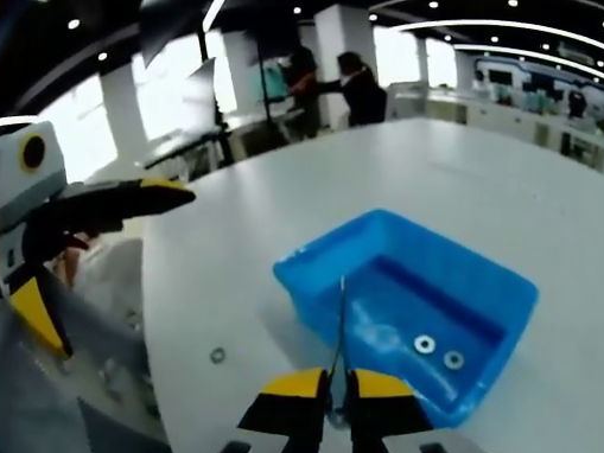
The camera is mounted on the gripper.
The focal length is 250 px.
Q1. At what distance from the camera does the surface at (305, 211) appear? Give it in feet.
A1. approx. 1.2 feet

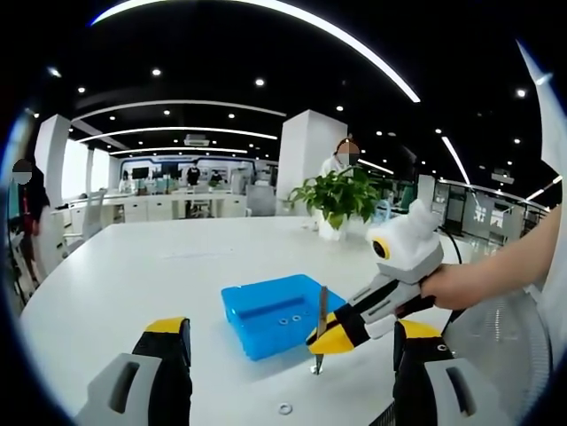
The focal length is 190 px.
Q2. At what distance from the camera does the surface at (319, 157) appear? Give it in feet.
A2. approx. 10.1 feet

